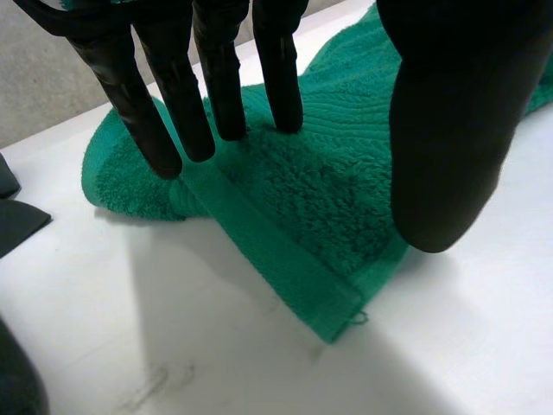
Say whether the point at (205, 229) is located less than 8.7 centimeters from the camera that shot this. No.
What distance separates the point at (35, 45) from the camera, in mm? 497 millimeters.
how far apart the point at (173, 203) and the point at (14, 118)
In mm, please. 514 millimeters.
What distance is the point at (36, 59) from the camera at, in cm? 50.4 centimeters.
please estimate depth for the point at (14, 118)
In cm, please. 52.1 centimeters.
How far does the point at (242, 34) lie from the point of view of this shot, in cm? 61.9 centimeters.
